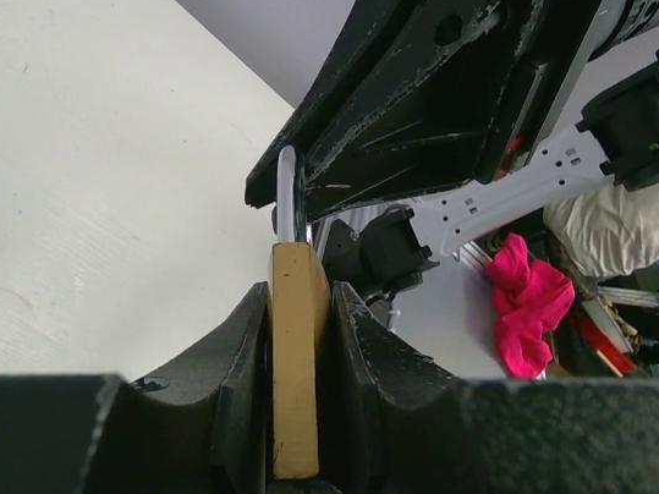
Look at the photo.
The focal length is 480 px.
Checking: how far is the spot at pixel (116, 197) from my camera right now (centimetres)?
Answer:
46.1 cm
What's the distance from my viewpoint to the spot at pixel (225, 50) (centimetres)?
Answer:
69.3 cm
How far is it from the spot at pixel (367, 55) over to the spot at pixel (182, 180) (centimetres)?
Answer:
41.7 cm
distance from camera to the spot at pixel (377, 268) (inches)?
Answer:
21.8 in
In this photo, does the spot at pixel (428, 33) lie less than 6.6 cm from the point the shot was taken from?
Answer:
no
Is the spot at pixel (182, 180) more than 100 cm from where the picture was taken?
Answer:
no
